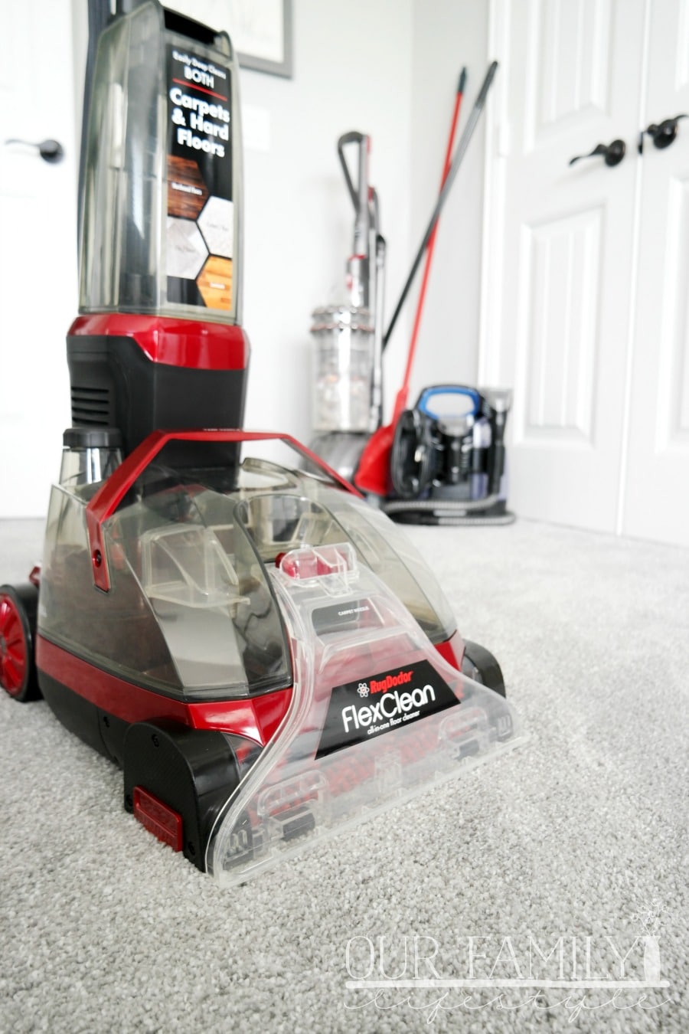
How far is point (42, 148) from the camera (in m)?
1.713
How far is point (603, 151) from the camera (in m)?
1.599
